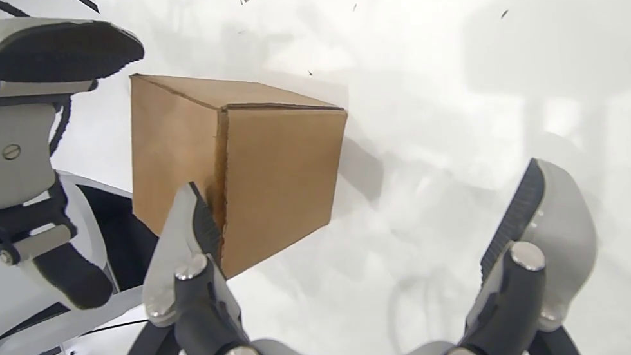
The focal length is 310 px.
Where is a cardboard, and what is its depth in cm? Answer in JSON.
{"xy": [260, 149], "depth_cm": 12.4}
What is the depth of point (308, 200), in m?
0.161
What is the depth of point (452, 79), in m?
0.142
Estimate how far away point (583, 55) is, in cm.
11.5
